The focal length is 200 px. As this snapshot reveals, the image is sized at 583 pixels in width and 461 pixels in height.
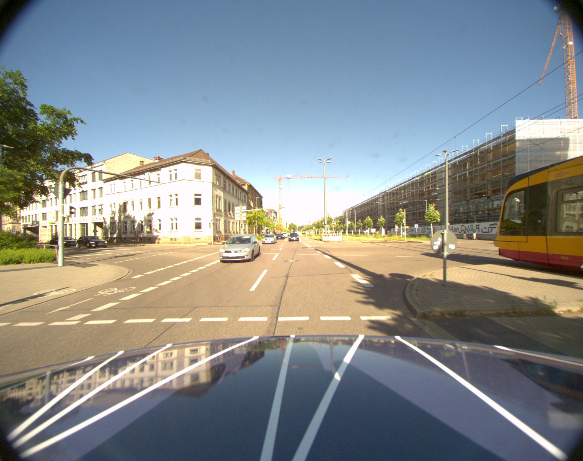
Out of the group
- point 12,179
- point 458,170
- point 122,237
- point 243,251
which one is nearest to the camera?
point 243,251

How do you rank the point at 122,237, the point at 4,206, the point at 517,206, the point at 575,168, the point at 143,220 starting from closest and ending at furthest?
1. the point at 575,168
2. the point at 517,206
3. the point at 4,206
4. the point at 143,220
5. the point at 122,237

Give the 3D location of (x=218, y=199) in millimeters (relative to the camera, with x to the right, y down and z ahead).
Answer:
(-12251, -5489, 33644)

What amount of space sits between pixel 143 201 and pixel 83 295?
114ft

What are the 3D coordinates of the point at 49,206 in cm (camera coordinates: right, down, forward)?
(-6280, -675, 5280)

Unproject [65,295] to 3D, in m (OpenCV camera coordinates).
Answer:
(-6.85, 1.89, 6.18)

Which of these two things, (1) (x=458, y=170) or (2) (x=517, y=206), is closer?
(2) (x=517, y=206)

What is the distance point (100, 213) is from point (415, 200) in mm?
88010

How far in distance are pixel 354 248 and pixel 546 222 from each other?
41.0ft

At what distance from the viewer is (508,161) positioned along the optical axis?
41.5m

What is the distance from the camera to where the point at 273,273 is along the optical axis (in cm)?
817

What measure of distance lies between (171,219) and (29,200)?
45.5ft

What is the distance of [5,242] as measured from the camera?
1344 cm

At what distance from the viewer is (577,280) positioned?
214 inches

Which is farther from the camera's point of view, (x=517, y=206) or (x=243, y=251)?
(x=243, y=251)

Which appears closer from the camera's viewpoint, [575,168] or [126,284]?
[575,168]

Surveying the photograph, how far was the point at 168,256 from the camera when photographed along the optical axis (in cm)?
1498

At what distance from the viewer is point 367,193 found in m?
28.5

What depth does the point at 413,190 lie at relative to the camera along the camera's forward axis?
72.3 m

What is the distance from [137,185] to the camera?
116 ft

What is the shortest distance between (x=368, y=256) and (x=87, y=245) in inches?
1165

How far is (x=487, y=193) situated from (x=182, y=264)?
47.8 ft

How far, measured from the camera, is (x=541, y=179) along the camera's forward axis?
6163 mm
